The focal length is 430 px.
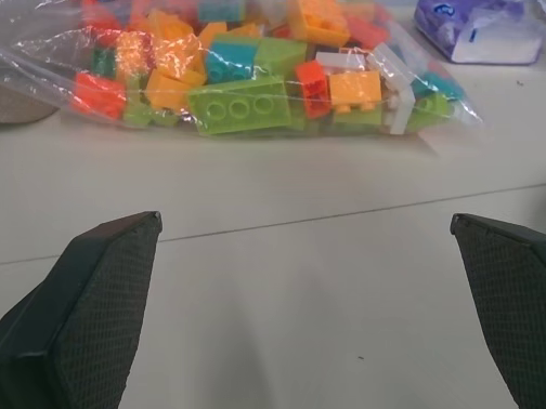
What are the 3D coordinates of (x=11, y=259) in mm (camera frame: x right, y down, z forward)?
(-123, 26, 199)

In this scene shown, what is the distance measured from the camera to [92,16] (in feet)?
0.981

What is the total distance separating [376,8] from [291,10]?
0.076 meters

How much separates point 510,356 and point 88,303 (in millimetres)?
74

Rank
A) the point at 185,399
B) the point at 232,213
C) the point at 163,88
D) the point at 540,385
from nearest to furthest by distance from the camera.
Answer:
the point at 540,385 → the point at 185,399 → the point at 232,213 → the point at 163,88

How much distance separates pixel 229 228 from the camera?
223 millimetres

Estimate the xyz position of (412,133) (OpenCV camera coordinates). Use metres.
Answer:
(0.101, -0.052, 0.311)

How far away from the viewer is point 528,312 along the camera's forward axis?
74 millimetres

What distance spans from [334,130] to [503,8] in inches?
9.98

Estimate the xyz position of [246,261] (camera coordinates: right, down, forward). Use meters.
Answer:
(-0.013, 0.027, 0.207)

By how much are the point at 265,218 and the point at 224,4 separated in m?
0.181

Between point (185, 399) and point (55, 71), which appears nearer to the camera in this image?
point (185, 399)

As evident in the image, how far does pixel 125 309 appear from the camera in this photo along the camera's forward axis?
79 millimetres

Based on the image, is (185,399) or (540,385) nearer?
(540,385)

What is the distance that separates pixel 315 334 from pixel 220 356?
3.9 cm

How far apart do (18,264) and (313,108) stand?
0.189 metres

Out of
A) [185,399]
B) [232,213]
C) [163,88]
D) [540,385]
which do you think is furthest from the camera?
[163,88]

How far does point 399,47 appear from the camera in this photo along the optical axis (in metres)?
0.290

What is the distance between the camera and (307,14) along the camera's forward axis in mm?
276

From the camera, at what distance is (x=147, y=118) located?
28.3 cm

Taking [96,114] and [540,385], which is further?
[96,114]

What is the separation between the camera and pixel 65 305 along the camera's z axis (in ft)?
0.200

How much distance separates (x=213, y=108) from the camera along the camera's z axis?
0.913 ft
